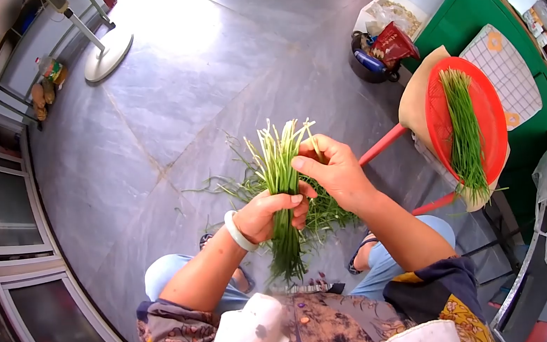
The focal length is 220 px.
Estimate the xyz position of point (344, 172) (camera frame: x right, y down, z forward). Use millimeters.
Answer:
(92, 2, 270)

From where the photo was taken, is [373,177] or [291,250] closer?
[291,250]

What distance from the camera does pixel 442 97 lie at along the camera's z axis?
0.412 m

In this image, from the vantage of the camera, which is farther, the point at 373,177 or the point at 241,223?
the point at 373,177

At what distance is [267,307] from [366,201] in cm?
18.2

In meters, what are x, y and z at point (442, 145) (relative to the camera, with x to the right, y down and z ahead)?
(0.413, -0.057, 0.408)

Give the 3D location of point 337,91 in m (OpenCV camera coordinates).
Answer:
(0.265, -0.325, 0.817)

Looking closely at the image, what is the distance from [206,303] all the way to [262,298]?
0.324 feet

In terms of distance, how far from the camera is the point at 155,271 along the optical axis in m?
0.330

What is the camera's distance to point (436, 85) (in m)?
0.408

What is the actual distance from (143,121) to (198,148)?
0.336 meters

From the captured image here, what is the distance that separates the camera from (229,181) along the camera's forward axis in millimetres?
771

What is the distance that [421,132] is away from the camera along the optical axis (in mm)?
438

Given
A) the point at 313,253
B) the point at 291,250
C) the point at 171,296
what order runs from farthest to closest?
the point at 313,253 → the point at 291,250 → the point at 171,296

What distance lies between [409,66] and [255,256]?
1.003m

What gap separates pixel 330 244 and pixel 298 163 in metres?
0.550

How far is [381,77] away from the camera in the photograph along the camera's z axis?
727 mm

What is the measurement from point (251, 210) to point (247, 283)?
1.672 feet

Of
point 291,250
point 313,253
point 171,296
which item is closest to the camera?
point 171,296

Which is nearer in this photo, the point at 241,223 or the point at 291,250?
the point at 241,223

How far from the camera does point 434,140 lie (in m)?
0.383

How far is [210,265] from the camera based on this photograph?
29.0 cm

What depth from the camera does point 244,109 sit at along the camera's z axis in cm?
80.6
